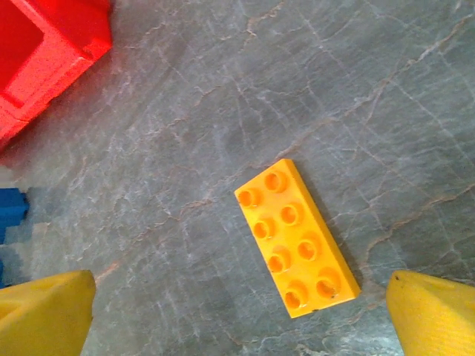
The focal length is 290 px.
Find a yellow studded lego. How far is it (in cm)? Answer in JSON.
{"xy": [314, 279], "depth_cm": 11.9}
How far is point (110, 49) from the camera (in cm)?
22.9
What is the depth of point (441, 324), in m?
0.070
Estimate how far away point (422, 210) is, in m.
0.106
